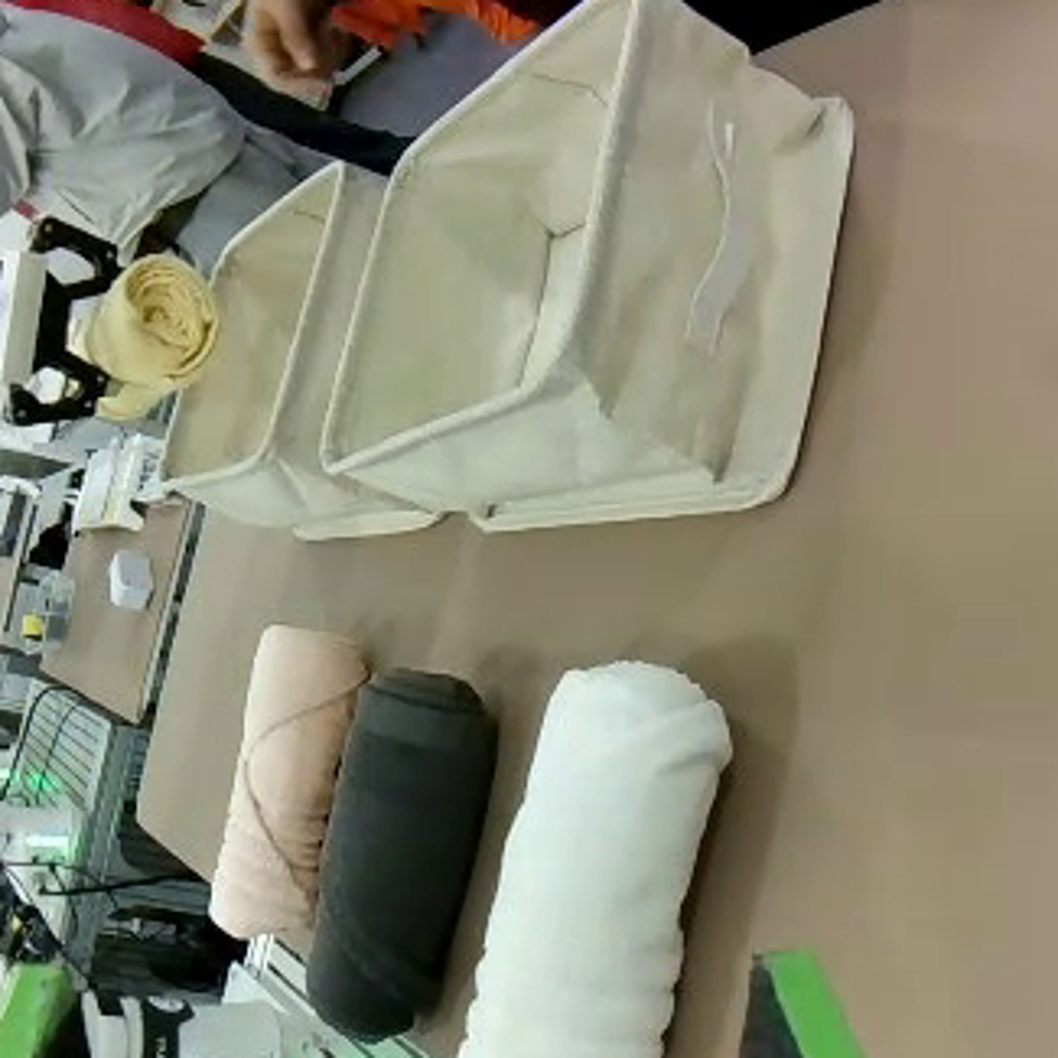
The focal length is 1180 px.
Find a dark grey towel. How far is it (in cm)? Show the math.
Position in the image: (418, 756)
Edges: (360, 1035), (437, 675)
Span in the image = sqrt((437 - 360)^2 + (1035 - 675)^2) = 368 px
Real span: about 20.7 cm
Distance from the camera = focal length * real span / span in the image = 1180 * 20.7 / 368 = 66.4 cm
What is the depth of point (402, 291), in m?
0.709
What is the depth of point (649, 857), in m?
0.471
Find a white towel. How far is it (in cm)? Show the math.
Position in the image: (636, 747)
Edges: (498, 891), (679, 932)
Span in the image = sqrt((679 - 498)^2 + (932 - 891)^2) = 186 px
Real span: about 7.8 cm
Distance from the camera = focal length * real span / span in the image = 1180 * 7.8 / 186 = 49.5 cm
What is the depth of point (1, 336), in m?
0.632
